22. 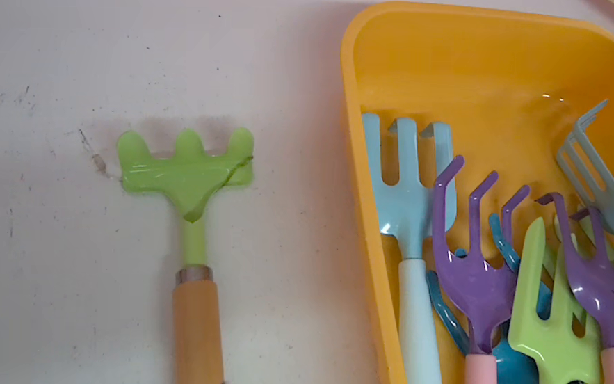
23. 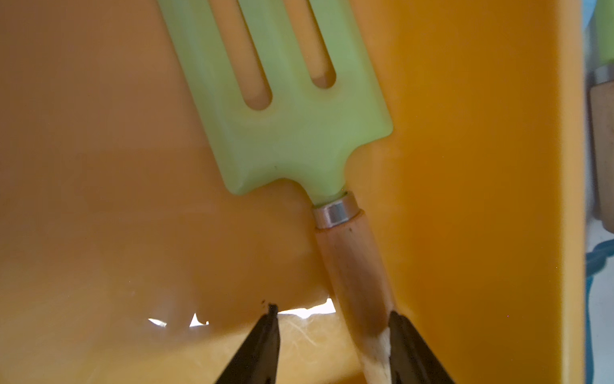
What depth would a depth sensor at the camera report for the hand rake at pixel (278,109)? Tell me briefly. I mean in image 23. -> The camera is 10.3 cm from the hand rake at pixel (278,109).
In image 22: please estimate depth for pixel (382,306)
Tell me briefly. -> It's about 21.6 cm away.
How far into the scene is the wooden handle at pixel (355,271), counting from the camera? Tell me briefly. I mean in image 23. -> The depth is 10.2 cm.
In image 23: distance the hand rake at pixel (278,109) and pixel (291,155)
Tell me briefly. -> Around 1.7 cm.
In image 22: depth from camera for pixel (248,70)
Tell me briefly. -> I'd say 34.7 cm.
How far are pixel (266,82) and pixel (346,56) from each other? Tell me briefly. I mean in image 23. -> roughly 3.3 cm
